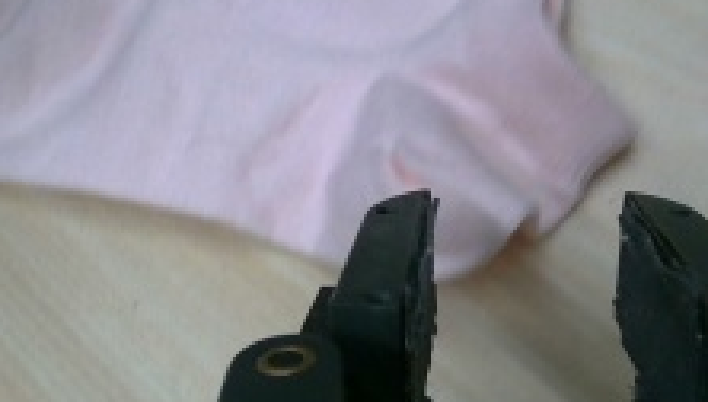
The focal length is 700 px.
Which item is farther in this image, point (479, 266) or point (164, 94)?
point (164, 94)

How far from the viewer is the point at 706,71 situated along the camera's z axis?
134 millimetres

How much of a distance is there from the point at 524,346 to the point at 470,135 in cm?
4.6

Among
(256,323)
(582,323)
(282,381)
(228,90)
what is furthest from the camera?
(228,90)

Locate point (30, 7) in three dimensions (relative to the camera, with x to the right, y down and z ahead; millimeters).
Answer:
(-84, -51, 200)

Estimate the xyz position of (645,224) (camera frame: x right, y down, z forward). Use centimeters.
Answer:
(3.8, 0.3, 8.6)

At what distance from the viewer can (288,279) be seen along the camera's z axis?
151mm

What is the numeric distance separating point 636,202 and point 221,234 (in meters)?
0.096

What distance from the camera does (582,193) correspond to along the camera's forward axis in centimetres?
13.5

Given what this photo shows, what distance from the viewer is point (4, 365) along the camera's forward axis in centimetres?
16.8

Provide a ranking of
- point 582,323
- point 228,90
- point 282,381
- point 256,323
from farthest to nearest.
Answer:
1. point 228,90
2. point 256,323
3. point 582,323
4. point 282,381

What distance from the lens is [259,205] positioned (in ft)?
0.519

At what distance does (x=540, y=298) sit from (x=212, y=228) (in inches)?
2.93

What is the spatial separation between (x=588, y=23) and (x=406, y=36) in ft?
0.135

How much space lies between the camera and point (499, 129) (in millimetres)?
145

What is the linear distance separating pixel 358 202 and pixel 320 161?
0.045 feet

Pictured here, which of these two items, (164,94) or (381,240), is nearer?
(381,240)

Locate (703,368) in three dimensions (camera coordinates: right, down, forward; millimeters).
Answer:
(36, 17, 66)

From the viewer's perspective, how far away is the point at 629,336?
92mm

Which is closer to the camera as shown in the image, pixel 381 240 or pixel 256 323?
pixel 381 240

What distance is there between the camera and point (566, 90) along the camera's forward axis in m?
0.143

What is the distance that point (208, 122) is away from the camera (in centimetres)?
17.0

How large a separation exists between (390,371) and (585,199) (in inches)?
3.00
